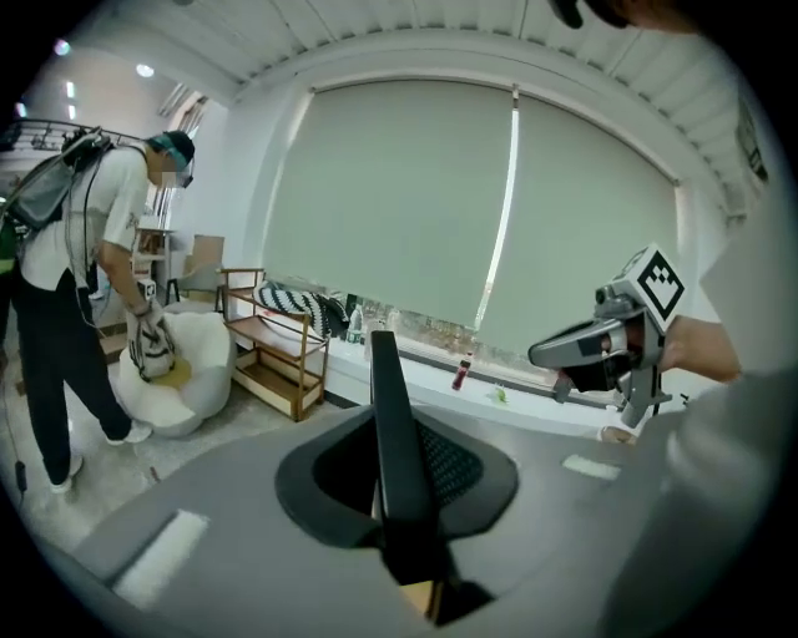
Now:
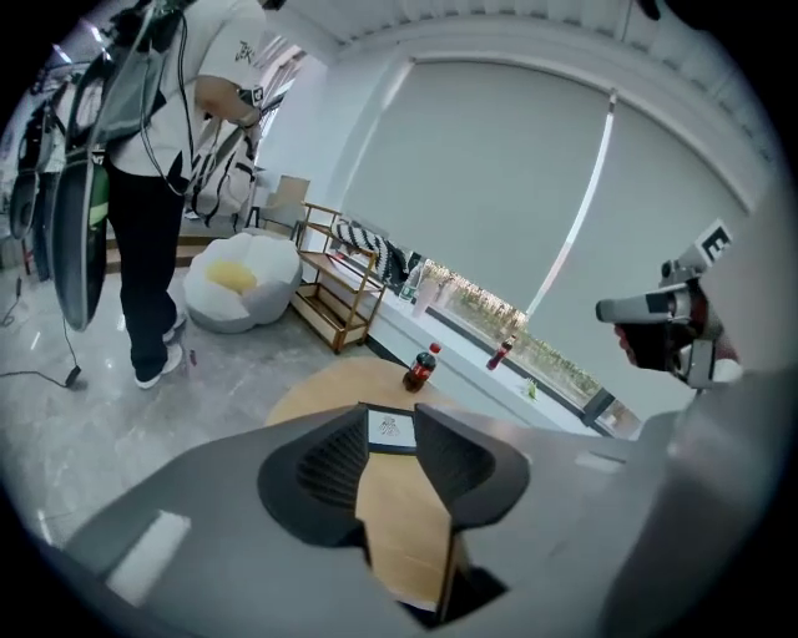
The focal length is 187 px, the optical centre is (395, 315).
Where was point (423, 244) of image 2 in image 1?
[355, 285]
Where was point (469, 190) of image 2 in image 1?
[389, 218]
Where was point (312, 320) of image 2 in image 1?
[262, 395]
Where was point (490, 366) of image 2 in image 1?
[456, 387]
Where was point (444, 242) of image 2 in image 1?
[376, 277]
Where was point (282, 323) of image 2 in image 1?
[231, 406]
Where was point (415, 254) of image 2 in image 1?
[351, 296]
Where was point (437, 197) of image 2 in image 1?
[358, 232]
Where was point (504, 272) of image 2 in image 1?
[442, 293]
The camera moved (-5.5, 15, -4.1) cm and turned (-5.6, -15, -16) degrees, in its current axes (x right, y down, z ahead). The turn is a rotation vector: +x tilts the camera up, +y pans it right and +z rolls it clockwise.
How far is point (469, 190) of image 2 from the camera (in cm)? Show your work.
Same point in image 1: (389, 218)
Lens distortion: too large to triangulate
Estimated depth ≈ 104.6 cm
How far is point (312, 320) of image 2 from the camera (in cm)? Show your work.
Same point in image 1: (262, 395)
Lens distortion: too large to triangulate
Estimated depth ≈ 125.6 cm
